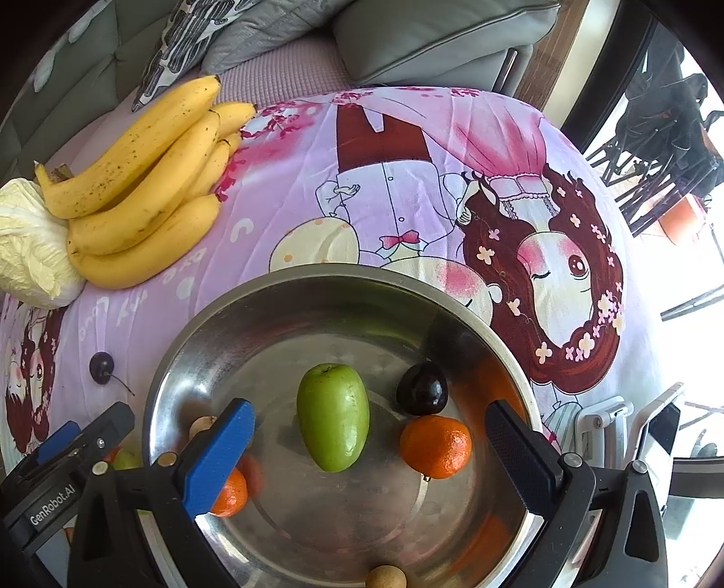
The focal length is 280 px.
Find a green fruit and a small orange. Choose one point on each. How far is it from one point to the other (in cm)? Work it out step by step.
Green fruit: at (333, 405), depth: about 12.5 cm
Small orange: at (435, 446), depth: about 12.1 cm
Offset in the image plane: about 5.3 cm
Depth offset = 12.5 - 12.1 = 0.4 cm
Distance = sqrt(offset in the image plane^2 + depth offset^2) = sqrt(5.3^2 + 0.4^2) = 5.3 cm
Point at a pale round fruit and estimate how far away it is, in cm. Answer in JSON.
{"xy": [199, 421], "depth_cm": 13.7}
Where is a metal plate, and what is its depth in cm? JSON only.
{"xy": [307, 527], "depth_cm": 13.5}
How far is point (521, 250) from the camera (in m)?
0.174
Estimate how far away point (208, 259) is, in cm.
18.1
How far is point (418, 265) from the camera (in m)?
0.171
